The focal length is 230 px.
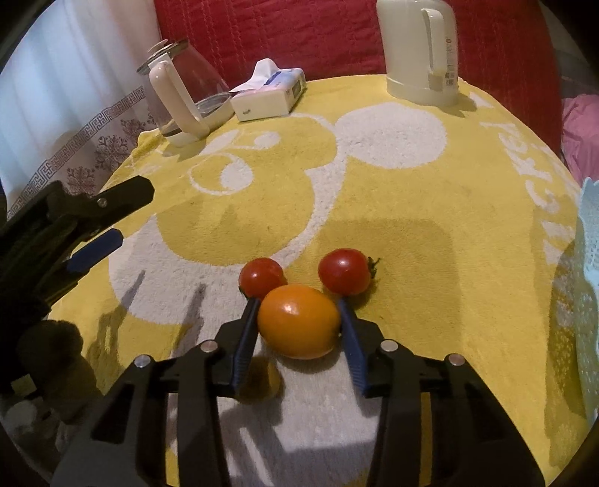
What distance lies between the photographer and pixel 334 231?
0.542 ft

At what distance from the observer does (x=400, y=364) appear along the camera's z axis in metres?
0.06

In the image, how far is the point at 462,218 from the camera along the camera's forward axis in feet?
0.46

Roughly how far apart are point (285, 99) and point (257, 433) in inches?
14.83

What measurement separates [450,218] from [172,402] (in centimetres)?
23.8

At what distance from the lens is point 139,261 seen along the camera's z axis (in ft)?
0.67

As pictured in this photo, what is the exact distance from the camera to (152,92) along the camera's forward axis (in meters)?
0.27

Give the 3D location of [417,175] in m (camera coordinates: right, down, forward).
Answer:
(0.106, -0.062, 0.176)

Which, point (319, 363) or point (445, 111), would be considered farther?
point (445, 111)

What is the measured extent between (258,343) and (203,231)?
4.80 inches

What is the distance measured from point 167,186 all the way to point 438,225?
31.7 cm

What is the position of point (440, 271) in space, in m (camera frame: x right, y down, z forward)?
(0.091, 0.017, 0.125)

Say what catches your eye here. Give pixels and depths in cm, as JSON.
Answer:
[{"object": "worktop", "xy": [412, 244], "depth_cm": 14.2}, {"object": "orange fruit", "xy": [298, 321], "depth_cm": 9.9}]

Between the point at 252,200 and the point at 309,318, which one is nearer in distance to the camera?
the point at 309,318

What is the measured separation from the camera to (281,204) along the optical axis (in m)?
0.20

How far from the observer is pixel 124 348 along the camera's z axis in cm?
14.5

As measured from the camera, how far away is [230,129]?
0.33 m

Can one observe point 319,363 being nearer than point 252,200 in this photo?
Yes
